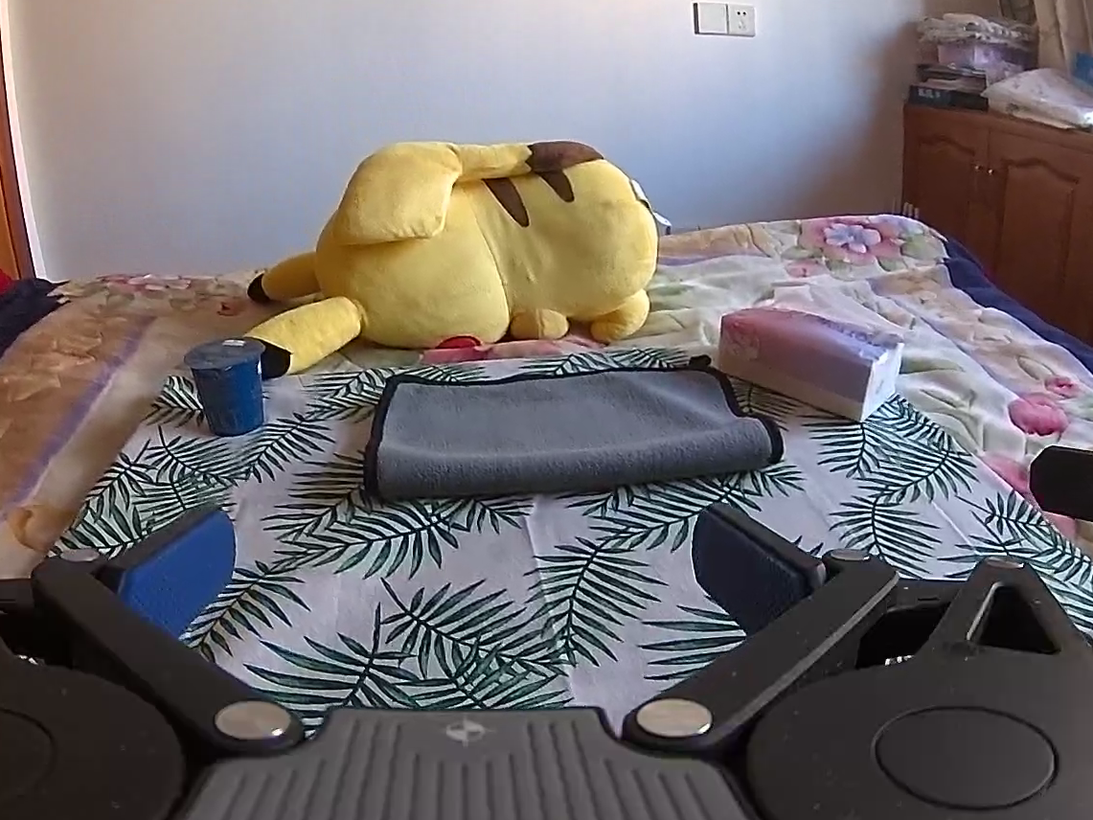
Q1. Cutting the photo along a vertical line between the yellow plush toy at 489,256 and the tissue pack at 811,357, which half, left or right, would the tissue pack at 811,357 end up in?
A1. Right

Q2. Which half, bottom or top, does the blue cup at 225,386 occupy after the frame is given a three-quarter turn anticlockwise?
A2. Top

Q3. Reading the image from its right edge, does the yellow plush toy at 489,256 come later than the blue cup at 225,386?
A3. No

Q4. If only the right half of the picture were blacked out, would the tissue pack at 811,357 be mostly blacked out too?
A4. Yes

Q5. Compared with the yellow plush toy at 489,256, is the blue cup at 225,386 the object that calls for a wider grip from the robot hand?
A5. No

